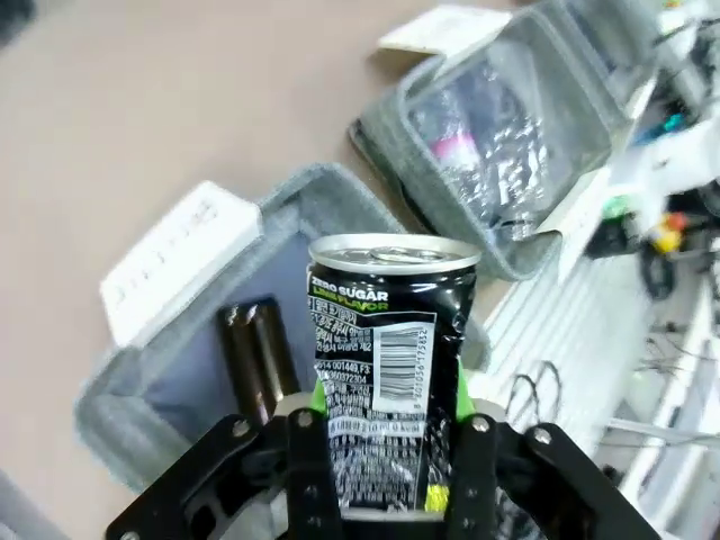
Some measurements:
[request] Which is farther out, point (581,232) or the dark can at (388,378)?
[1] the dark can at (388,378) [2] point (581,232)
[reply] 2
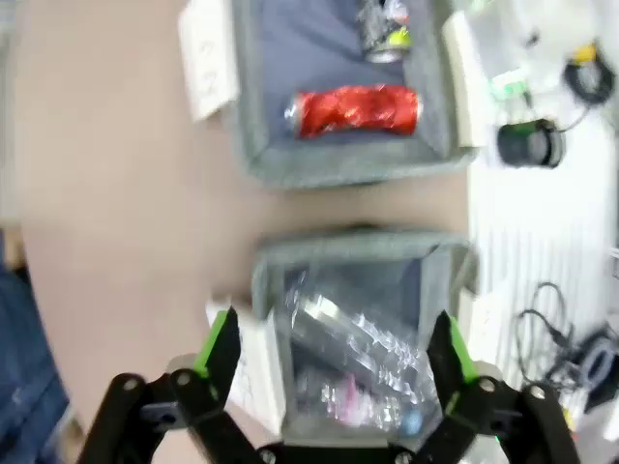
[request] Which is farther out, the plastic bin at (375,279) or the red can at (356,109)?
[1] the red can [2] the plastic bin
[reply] 2
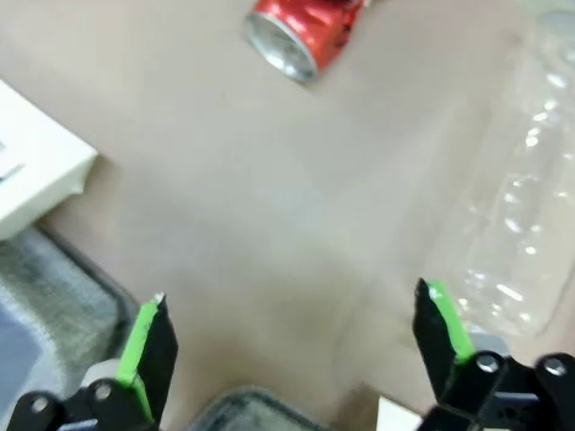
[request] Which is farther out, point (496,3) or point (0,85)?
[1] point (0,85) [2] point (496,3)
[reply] 2
